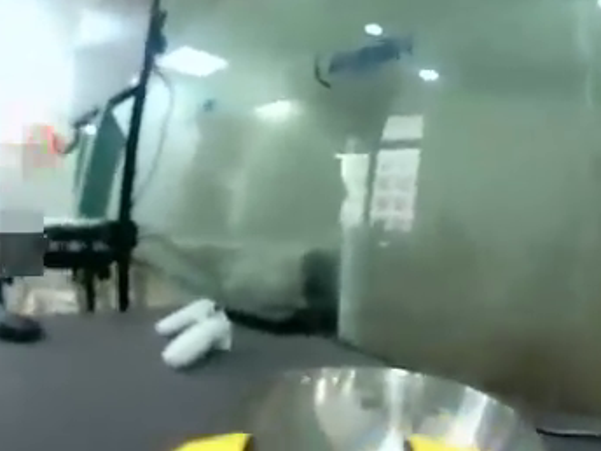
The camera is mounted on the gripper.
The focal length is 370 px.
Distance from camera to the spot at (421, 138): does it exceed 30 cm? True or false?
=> true
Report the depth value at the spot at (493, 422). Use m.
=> 0.205 m
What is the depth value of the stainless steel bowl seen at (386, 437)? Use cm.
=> 23.2 cm
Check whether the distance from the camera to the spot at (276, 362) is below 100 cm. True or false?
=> true
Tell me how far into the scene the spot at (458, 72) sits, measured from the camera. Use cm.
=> 50.0 cm
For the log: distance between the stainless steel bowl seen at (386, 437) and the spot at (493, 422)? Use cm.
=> 8.0 cm
